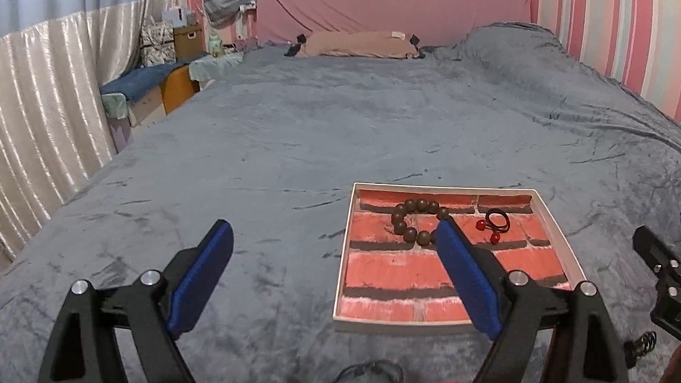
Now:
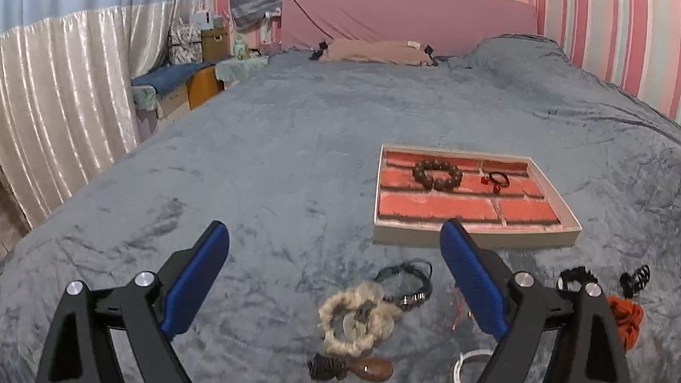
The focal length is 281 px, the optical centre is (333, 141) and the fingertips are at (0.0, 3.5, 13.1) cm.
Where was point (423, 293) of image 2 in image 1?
out of view
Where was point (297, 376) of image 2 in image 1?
out of view
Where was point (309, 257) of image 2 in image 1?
[258, 349]
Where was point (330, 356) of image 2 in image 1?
out of view
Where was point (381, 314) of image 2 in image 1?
out of view
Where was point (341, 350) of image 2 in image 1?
out of view
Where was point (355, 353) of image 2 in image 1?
out of view
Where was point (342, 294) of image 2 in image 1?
out of view
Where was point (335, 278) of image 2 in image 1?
[287, 379]
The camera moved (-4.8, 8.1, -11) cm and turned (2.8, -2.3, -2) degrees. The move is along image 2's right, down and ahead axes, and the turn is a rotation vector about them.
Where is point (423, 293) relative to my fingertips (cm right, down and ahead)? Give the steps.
In image 1: out of view, so can't triangulate
Estimated depth ≈ 25.9 cm
Right of the camera ≈ 9.7 cm
Down from the camera ≈ 16.3 cm
From the fingertips = (right, down, depth) − fingertips = (9.7, 16.3, 25.9) − (0.0, 3.5, 13.1) = (9.7, 12.8, 12.8) cm
Would the fingertips close on that exact spot? no
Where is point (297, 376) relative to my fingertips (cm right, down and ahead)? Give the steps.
In image 1: out of view, so can't triangulate
Estimated depth ≈ 18.8 cm
Right of the camera ≈ -3.3 cm
Down from the camera ≈ 21.5 cm
From the fingertips = (right, down, depth) − fingertips = (-3.3, 21.5, 18.8) − (0.0, 3.5, 13.1) = (-3.3, 18.0, 5.7) cm
Would the fingertips close on that exact spot? no
